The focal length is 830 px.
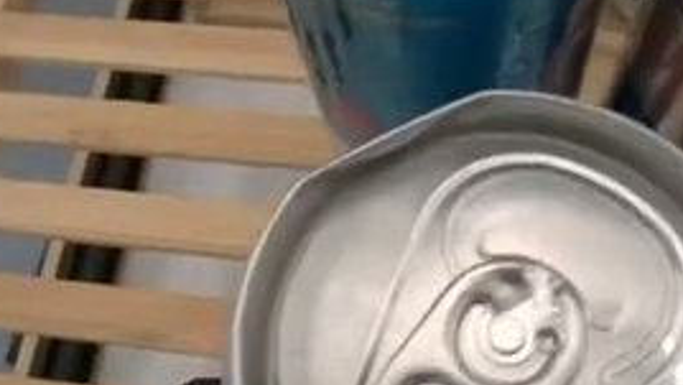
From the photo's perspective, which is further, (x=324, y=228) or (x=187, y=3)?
(x=187, y=3)

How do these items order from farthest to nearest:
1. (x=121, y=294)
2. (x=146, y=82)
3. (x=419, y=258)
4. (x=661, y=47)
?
(x=146, y=82) > (x=121, y=294) > (x=661, y=47) > (x=419, y=258)

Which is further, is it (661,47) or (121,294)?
(121,294)

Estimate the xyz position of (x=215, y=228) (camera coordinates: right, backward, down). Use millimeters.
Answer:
(-32, -218, 10)

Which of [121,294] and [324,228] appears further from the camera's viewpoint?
[121,294]

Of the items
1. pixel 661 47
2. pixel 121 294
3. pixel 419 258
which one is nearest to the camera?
pixel 419 258

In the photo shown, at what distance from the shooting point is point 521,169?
0.288 ft

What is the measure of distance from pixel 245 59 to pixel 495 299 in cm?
16.9

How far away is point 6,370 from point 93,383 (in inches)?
0.85

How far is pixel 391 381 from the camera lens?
8.1 centimetres

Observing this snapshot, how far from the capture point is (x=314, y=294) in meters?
0.087

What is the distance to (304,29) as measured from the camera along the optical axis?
0.382 ft

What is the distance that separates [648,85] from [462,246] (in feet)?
0.192

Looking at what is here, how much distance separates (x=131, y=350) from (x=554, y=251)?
0.154m

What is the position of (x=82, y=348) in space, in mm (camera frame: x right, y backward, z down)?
(-66, -215, 40)

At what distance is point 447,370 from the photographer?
79 millimetres

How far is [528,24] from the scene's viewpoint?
0.101 meters

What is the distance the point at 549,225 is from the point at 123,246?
0.158 metres

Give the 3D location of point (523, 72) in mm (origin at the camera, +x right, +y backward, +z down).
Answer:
(25, -111, -16)

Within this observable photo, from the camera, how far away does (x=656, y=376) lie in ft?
0.262

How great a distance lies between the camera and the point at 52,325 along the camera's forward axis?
0.692 feet

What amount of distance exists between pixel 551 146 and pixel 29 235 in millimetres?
172

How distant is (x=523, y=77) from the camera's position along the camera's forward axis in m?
0.113
